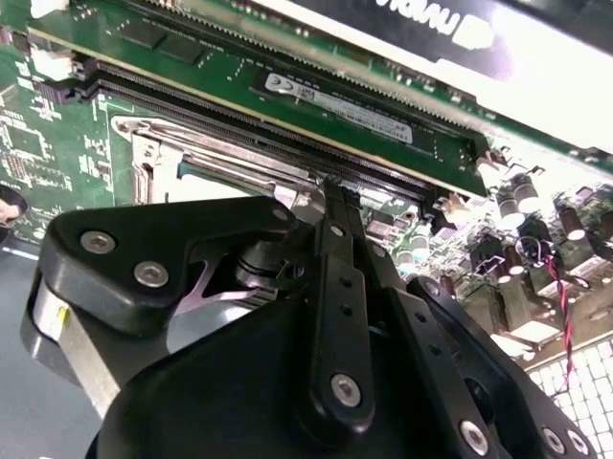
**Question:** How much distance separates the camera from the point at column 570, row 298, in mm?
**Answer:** It's about 170 millimeters away.

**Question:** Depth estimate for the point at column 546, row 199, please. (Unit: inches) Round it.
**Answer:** 6 inches from the camera.

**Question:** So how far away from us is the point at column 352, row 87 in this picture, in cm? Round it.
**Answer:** Its depth is about 13 centimeters.

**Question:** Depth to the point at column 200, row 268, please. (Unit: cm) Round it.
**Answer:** About 9 centimeters.

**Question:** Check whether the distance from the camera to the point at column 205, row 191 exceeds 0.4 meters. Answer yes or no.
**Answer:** no

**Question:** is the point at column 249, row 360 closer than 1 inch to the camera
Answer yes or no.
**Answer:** no

